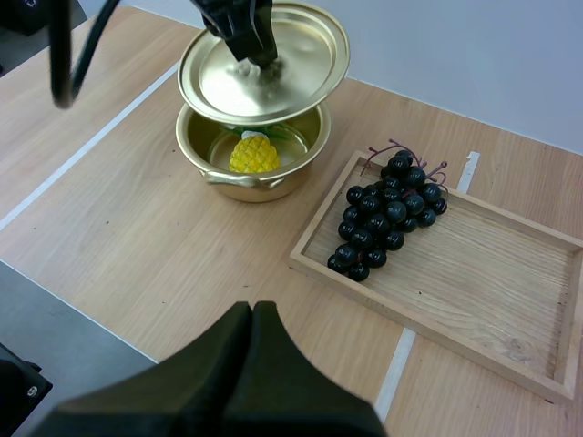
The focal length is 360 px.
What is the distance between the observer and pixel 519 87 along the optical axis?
419mm

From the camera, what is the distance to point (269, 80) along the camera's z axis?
0.34 m

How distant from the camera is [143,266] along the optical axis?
0.37m

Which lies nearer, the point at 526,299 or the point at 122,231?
the point at 526,299

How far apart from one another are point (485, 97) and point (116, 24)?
602 mm

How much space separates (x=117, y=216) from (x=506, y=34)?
47.7 centimetres

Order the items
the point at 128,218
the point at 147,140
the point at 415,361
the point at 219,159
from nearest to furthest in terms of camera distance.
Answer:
the point at 415,361 < the point at 128,218 < the point at 219,159 < the point at 147,140

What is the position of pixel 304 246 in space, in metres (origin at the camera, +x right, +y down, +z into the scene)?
(0.010, 0.025, 0.357)

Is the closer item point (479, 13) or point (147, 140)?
point (479, 13)

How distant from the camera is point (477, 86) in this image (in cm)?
44.2

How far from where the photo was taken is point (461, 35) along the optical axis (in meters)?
0.41

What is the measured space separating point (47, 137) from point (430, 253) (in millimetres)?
503

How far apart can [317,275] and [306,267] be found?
0.047ft

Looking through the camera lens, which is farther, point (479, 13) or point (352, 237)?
point (479, 13)

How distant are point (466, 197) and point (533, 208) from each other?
0.295 feet

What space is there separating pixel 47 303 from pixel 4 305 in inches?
5.15

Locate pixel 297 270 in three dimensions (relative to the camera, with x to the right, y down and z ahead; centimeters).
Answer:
(0.3, 5.1, 36.8)

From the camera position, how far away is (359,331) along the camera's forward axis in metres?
0.34

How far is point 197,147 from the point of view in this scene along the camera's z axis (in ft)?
1.32

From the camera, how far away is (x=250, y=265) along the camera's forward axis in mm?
372

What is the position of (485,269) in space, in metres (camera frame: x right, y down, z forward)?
(0.193, 0.049, 0.357)

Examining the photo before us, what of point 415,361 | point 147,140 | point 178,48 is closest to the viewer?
point 415,361

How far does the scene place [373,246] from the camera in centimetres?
33.6
